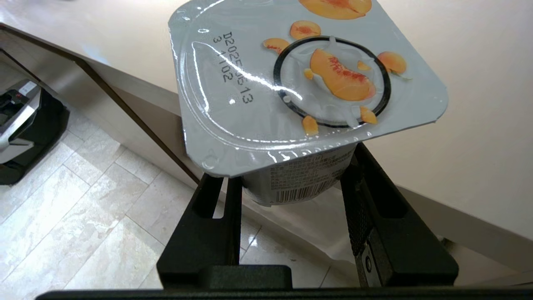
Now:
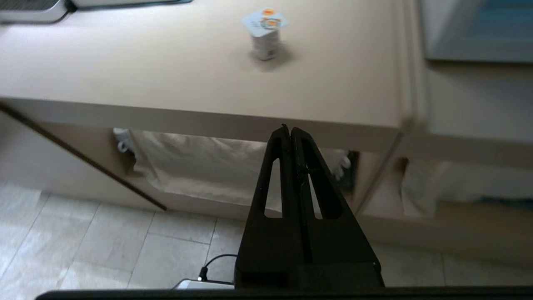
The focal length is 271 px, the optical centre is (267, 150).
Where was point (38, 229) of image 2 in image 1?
[109, 176]
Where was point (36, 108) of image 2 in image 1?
[106, 73]
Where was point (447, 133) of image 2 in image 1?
out of view
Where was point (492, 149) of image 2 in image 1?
out of view
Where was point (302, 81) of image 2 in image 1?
[418, 123]
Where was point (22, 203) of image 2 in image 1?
[105, 149]
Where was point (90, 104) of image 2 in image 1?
[147, 82]
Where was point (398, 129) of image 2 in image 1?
out of view
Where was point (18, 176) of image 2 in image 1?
[104, 125]
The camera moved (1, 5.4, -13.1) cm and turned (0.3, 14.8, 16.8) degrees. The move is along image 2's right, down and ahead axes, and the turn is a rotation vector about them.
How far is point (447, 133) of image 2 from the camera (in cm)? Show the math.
Same point in image 1: out of view, so can't triangulate
Depth ≈ 37.9 cm
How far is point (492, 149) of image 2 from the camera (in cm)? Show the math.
Same point in image 1: out of view, so can't triangulate
Depth ≈ 38.9 cm
